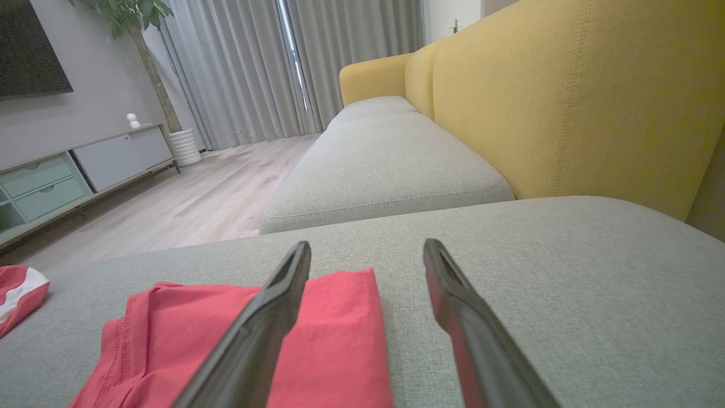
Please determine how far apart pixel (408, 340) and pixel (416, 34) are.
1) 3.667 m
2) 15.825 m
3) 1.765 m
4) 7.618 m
1
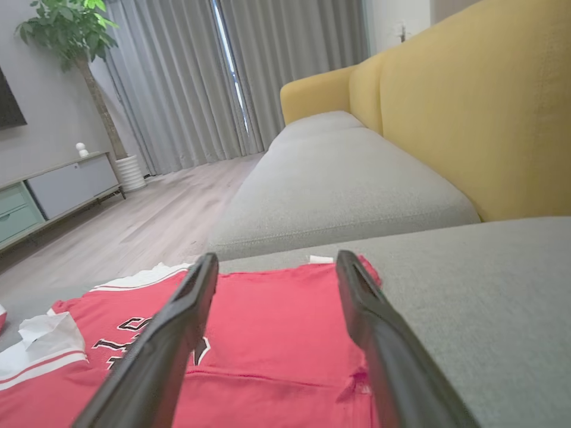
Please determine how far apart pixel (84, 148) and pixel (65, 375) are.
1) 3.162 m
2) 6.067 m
1
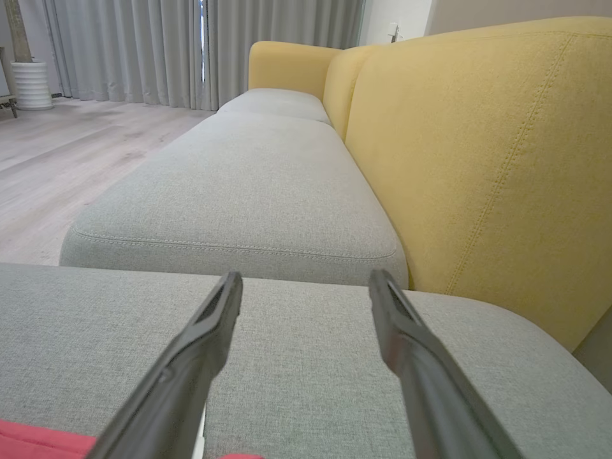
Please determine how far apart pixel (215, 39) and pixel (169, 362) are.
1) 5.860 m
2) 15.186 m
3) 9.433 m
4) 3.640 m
4
